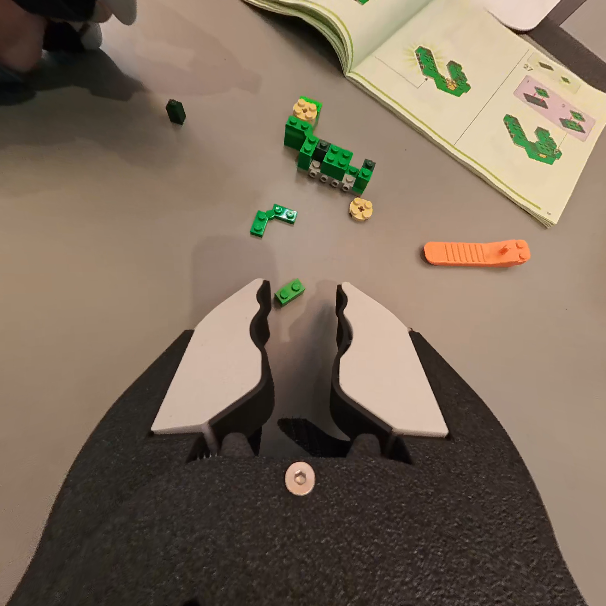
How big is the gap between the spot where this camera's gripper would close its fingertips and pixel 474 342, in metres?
0.117

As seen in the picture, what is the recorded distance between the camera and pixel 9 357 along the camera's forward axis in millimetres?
125

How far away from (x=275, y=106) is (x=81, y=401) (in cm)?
22.0

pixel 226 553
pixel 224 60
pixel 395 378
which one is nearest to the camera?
pixel 226 553

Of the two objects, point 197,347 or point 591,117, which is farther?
point 591,117

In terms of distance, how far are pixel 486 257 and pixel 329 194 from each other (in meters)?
0.115

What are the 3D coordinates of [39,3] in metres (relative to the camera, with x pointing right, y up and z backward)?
(-0.113, 0.128, -0.109)

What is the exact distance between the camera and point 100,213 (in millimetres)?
149

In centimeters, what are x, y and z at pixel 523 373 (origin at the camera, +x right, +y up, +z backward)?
(14.0, -4.5, -16.2)

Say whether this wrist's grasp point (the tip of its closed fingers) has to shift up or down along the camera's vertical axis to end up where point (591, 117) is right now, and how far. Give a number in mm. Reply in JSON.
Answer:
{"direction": "up", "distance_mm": 159}

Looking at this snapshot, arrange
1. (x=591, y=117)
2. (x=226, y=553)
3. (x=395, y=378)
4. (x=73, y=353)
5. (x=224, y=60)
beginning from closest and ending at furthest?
(x=226, y=553) < (x=395, y=378) < (x=73, y=353) < (x=224, y=60) < (x=591, y=117)

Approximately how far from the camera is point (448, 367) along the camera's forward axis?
0.079 m

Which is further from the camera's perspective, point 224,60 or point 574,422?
point 224,60

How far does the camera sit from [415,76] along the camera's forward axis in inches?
8.33

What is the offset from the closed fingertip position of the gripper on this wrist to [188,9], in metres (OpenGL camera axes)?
(-0.089, 0.218, -0.054)

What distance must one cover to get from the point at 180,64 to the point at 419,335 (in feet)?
0.799

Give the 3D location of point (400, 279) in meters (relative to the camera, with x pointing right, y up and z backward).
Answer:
(0.064, 0.015, -0.166)

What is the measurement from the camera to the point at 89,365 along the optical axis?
0.423 feet

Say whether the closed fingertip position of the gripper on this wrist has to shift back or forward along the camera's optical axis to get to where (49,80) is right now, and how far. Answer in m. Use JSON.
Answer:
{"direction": "forward", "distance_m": 0.022}

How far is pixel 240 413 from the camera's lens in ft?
0.218

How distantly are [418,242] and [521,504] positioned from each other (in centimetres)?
15.4

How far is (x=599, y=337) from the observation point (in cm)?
17.7

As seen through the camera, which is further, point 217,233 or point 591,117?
point 591,117

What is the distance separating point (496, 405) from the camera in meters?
0.154

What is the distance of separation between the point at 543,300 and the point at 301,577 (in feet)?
0.732

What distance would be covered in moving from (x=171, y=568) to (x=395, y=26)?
342 millimetres

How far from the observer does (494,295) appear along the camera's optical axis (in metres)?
0.173
